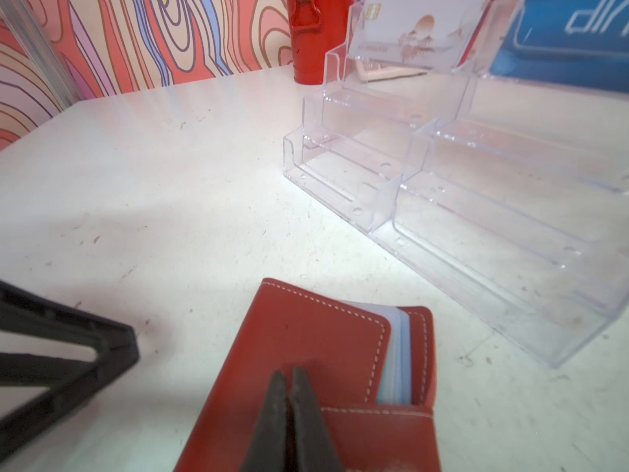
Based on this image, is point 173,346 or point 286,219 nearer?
point 173,346

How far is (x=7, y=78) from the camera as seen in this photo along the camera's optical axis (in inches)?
16.34

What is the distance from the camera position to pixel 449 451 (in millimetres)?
93

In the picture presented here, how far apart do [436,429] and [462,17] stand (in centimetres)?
18.3

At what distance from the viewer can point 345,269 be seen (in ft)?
0.471

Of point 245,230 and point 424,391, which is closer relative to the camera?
point 424,391

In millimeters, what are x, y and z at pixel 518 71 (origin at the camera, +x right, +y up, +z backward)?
(96, 73, -137)

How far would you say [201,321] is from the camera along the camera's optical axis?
12.6cm

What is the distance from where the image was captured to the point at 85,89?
0.499 m

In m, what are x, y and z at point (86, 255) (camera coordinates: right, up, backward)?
(-0.155, -0.012, -0.164)

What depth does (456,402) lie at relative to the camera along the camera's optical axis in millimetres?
102

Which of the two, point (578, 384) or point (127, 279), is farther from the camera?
point (127, 279)

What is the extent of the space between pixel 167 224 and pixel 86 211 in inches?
3.36

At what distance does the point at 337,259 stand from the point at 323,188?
0.202 feet

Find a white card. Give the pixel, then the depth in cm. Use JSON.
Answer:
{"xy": [409, 36], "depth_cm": 16.9}

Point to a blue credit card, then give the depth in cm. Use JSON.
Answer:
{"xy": [596, 40], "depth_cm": 11.9}

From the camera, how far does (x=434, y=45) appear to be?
16.0 centimetres

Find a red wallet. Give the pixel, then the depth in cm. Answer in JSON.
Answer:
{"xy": [311, 334], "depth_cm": 10.6}

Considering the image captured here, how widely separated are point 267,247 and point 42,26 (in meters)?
0.657

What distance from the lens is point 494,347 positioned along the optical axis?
115 millimetres
